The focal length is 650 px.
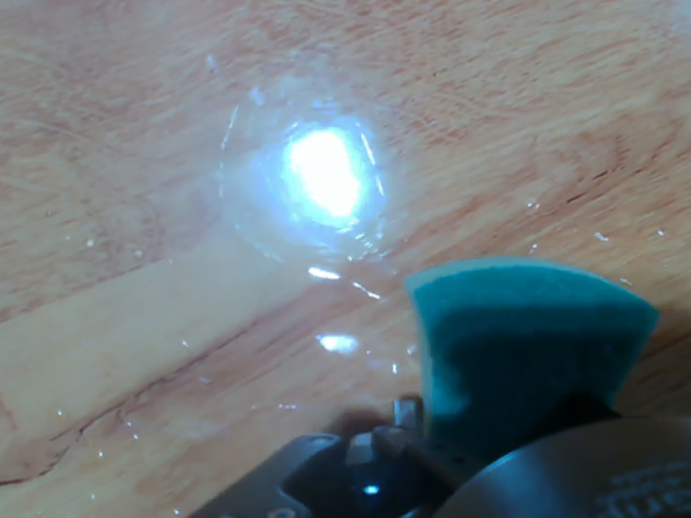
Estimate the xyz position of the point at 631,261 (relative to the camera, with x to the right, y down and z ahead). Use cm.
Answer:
(10.1, 0.1, 22.6)

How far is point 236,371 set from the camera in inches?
9.19

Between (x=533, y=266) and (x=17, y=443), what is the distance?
0.630 ft

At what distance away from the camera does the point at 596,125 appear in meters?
0.23

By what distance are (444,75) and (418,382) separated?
109 mm

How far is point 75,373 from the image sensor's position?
0.775ft

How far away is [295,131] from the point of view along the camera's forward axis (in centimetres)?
23.2

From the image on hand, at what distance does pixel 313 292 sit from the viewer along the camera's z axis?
9.13 inches

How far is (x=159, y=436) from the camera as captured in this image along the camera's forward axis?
23.5 centimetres

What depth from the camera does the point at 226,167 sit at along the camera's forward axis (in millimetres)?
234

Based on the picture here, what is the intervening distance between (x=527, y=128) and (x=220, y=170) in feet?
0.36

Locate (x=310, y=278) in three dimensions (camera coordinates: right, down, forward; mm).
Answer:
(-12, 7, 232)

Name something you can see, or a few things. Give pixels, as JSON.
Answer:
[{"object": "sponge", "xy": [524, 346]}]

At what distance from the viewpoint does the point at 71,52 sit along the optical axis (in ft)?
0.78

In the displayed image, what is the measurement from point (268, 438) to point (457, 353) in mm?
74
